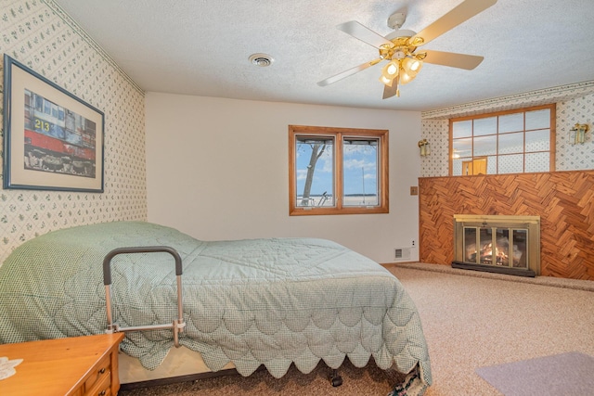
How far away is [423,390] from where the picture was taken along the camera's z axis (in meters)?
1.22

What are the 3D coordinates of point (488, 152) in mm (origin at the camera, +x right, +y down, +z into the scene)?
(2857, -678, 3652)

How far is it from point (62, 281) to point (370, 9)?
238 centimetres

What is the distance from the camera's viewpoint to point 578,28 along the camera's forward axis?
6.25ft

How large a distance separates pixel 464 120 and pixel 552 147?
3.66 feet

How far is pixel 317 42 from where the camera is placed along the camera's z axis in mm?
2045

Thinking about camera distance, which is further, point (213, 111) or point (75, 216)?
point (213, 111)

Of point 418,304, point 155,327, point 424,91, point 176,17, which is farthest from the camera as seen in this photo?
point 424,91

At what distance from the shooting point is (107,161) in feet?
7.25

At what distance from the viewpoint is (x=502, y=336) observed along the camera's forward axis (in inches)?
75.3

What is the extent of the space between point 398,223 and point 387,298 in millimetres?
2699

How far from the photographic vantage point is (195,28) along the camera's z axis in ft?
6.15

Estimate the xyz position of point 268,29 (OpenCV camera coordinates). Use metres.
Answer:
(-0.22, -1.30, 1.89)

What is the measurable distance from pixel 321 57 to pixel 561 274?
3.89 metres

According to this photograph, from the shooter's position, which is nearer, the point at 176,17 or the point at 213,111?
the point at 176,17

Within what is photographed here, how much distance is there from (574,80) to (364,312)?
377cm

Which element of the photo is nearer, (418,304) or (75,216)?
(75,216)

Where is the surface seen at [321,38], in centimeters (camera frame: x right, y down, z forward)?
(20, -130, 200)

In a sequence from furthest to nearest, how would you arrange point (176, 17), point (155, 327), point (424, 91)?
point (424, 91) → point (176, 17) → point (155, 327)

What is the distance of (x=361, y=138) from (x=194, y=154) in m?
2.43

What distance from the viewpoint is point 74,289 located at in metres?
1.14

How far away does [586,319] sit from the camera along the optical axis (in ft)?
7.03

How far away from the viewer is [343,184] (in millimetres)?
3740
